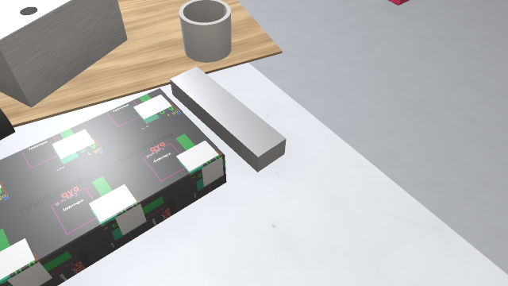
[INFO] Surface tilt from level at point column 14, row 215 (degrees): 0
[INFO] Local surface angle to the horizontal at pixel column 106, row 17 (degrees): 90
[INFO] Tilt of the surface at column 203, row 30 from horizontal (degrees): 89
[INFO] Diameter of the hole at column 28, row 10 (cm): 1.3
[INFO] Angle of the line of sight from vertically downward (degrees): 42
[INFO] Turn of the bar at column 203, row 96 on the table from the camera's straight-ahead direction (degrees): 42
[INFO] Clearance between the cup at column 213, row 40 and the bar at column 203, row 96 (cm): 2.6
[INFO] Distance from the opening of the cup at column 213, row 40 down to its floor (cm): 3.3
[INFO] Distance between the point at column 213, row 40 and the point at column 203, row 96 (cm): 6.8
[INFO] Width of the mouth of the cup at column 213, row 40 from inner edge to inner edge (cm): 4.0
